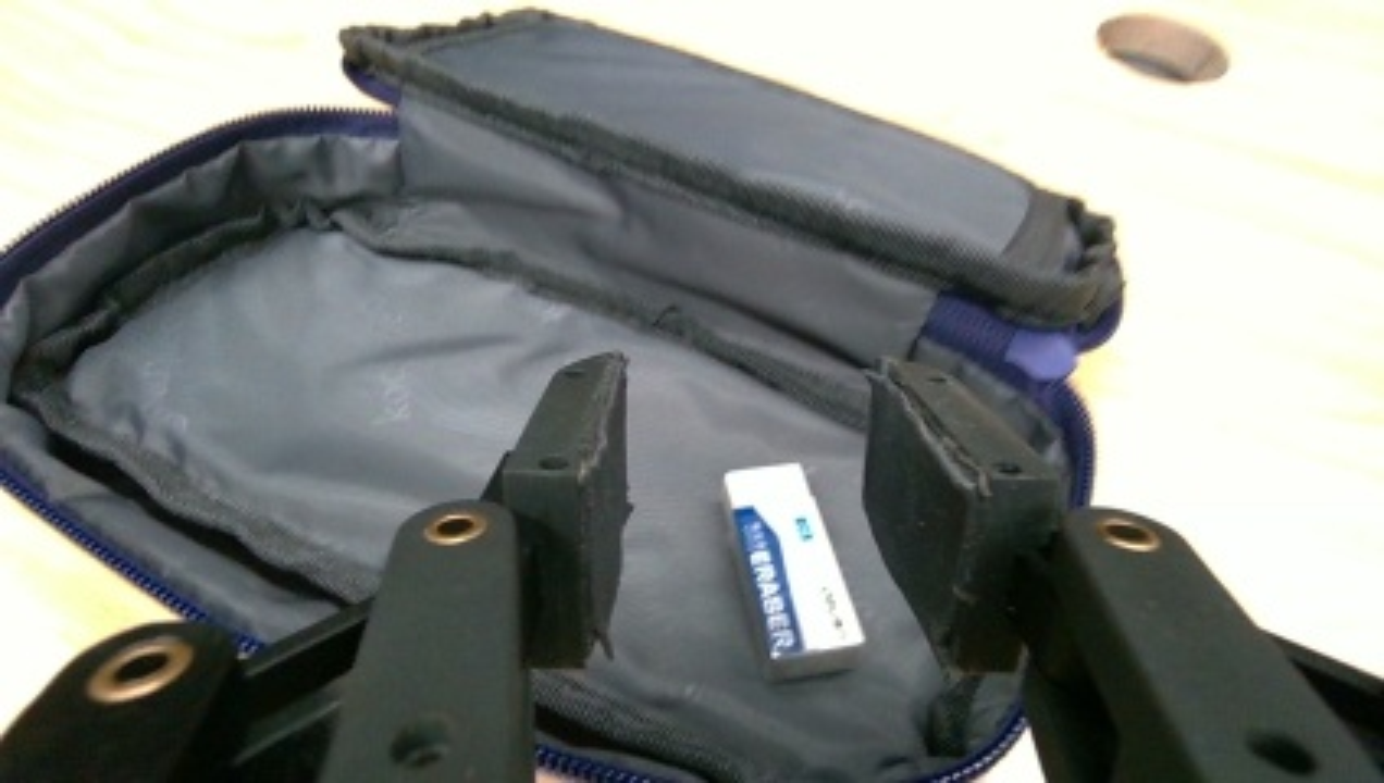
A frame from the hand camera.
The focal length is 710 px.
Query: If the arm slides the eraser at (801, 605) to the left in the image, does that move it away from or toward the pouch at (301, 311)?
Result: toward
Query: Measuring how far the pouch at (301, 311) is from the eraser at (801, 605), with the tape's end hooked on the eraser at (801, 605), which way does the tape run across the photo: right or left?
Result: left
